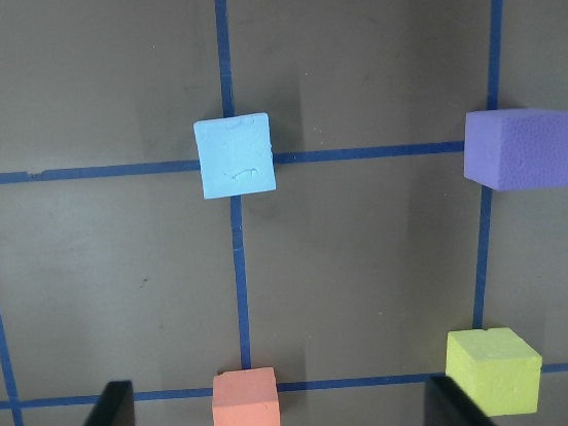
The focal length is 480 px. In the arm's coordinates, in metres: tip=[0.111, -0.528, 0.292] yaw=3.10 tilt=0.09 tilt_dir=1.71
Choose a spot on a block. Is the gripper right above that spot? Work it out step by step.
Block: at (246, 406)
Where the gripper would land: (250, 219)
Gap right in the picture ~ -0.008 m
Gap up in the picture ~ -0.163 m
Picture right, in the arm's axes = (cos(yaw), sin(yaw)) = (cos(3.10), sin(3.10)) = (-0.999, 0.042)
Picture up, in the arm's axes = (-sin(yaw), cos(yaw)) = (-0.042, -0.999)
Move = gap right * picture right + gap up * picture up = -0.008 * (-0.999, 0.042) + (-0.163) * (-0.042, -0.999) = (0.015, 0.163) m
Target = tip + move = (0.111, -0.528) + (0.015, 0.163) = (0.126, -0.365) m
Distance to move = sqrt(0.015**2 + 0.163**2) = 0.164 m
Lined up (within 0.02 m)? 0.164 >= 0.02, so no
